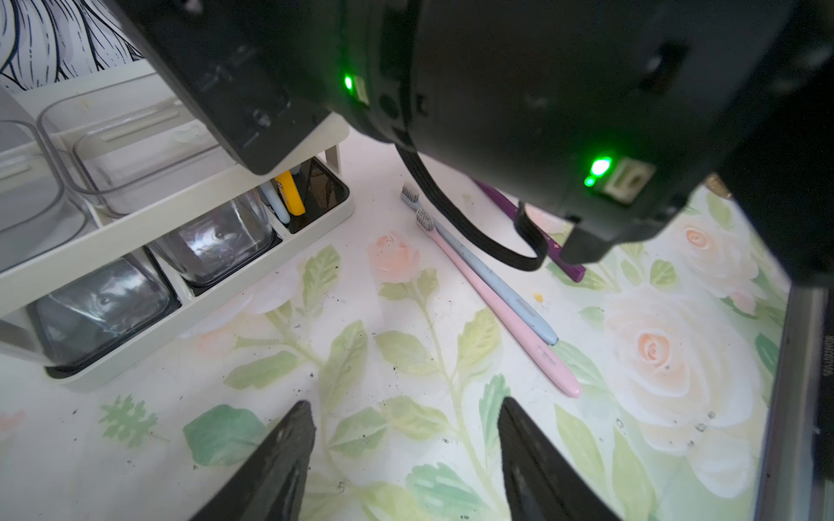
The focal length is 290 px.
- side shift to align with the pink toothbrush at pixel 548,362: 105 millimetres to the right
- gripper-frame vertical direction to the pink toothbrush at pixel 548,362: down
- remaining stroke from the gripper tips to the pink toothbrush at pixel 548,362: 97 millimetres
